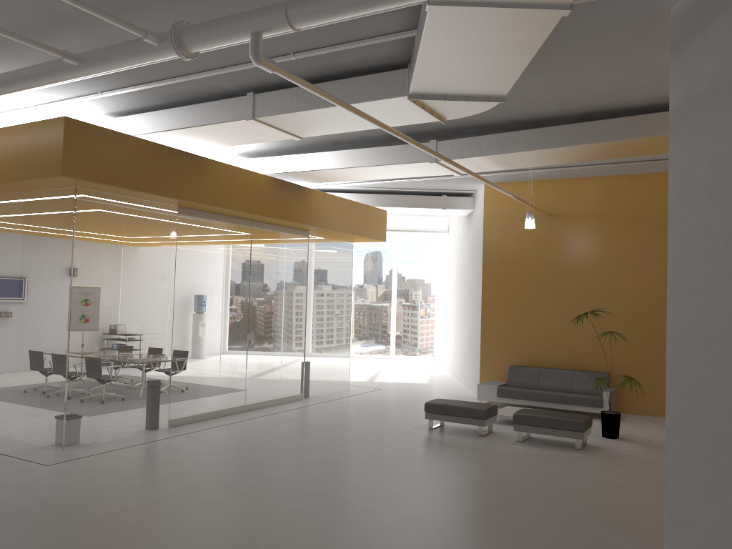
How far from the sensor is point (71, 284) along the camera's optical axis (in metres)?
7.93

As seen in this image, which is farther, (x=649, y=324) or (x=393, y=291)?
(x=393, y=291)

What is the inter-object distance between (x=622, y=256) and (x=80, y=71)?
9824mm

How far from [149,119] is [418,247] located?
545 inches

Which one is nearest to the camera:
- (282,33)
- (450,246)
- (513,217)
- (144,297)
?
(282,33)

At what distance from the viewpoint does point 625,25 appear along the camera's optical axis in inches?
223

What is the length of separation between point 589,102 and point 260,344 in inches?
261

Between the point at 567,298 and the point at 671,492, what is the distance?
7.64 meters

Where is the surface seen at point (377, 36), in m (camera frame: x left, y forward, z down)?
(-0.11, 6.06, -2.28)

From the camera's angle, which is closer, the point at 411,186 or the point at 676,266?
the point at 676,266

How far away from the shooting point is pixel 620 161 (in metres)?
11.0

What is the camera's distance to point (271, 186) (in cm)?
1061

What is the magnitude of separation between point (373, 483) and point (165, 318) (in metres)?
4.19

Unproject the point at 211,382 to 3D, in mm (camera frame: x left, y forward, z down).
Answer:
(2464, 10140, 1732)

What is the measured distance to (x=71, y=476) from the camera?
266 inches

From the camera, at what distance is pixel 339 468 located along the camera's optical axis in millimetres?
7397

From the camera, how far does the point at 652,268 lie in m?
11.7

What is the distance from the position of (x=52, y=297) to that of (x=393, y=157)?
5083 millimetres

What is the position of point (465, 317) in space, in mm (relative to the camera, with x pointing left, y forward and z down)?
(-2399, 15248, 1023)

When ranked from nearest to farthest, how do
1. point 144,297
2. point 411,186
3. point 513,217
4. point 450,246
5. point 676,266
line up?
point 676,266 < point 144,297 < point 513,217 < point 411,186 < point 450,246

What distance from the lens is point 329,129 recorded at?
8.01 metres

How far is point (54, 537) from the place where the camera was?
508 centimetres

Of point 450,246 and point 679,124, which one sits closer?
point 679,124
